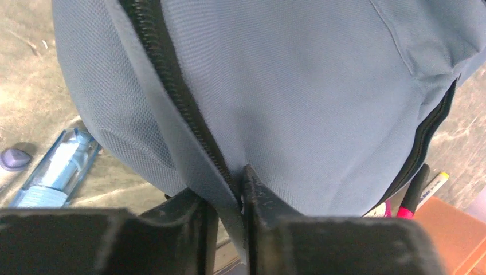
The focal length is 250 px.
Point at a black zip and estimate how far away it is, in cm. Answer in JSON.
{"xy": [429, 125], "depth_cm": 22.7}
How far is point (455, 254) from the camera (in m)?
0.335
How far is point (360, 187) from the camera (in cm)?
20.5
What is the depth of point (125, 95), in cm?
10.3
